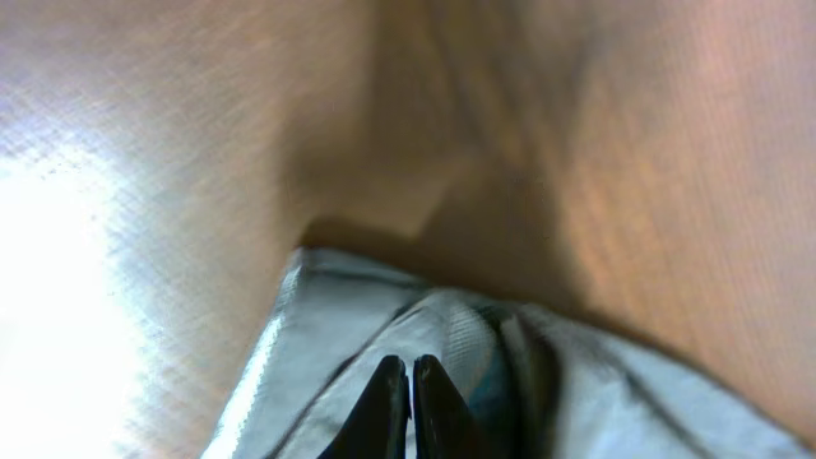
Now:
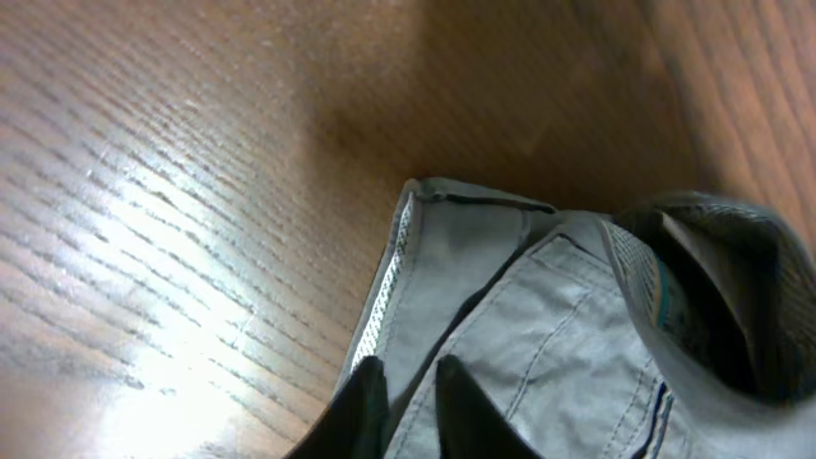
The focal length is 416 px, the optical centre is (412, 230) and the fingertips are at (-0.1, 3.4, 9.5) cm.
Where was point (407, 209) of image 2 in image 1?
[295, 273]
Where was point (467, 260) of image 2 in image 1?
[342, 328]
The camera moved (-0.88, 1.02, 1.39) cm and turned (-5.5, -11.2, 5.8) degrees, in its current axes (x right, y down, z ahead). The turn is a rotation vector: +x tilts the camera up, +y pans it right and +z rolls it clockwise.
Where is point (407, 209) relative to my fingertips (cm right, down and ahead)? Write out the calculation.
Match in image 1: (295, 273)
Lens distortion: small
With the camera's turn undone = (295, 273) rotated by (5.5, 11.2, -5.8) degrees = (382, 239)
Parallax in y = 239 - 209 = 30 px
Pixels from centre = 239 - 230 = 9 px
Depth = (focal length × move down - pixels from centre × move ahead) / parallax = (416 × 1.02 - 9 × 1.39) / 30 = (424.32 - 12.51) / 30 = 411.81 / 30 = 13.7 cm
Right of the camera = (x - centre x) × depth / focal length = (407 - 412) × 13.7 / 416 = -0.2 cm
Down from the camera = (y - centre y) × depth / focal length = (209 - 230) × 13.7 / 416 = -0.7 cm
From the fingertips = (right, down, depth) - fingertips = (-0.2, -0.7, 13.7) - (-0.1, 3.4, 9.5) = (-0.1, -4.1, 4.2) cm
Is that point where the fingertips would close? no
